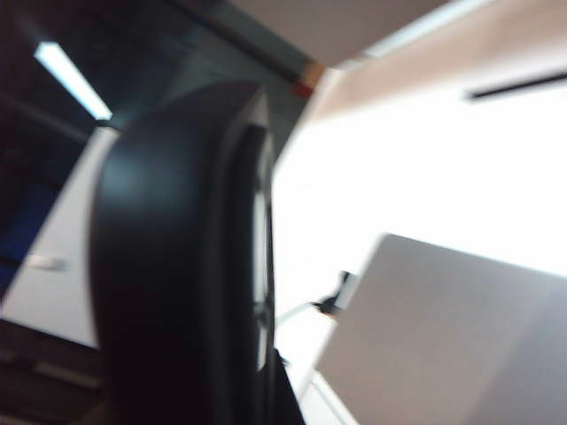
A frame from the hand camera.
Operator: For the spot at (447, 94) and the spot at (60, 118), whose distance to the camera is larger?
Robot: The spot at (60, 118).
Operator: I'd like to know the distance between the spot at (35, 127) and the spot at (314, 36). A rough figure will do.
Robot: Around 3.0 m.
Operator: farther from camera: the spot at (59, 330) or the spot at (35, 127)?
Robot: The spot at (35, 127).
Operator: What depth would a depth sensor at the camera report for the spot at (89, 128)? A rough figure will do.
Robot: Around 2.9 m.
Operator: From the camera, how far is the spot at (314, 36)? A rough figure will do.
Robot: Around 0.7 m.
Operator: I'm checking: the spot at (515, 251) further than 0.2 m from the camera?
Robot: Yep.
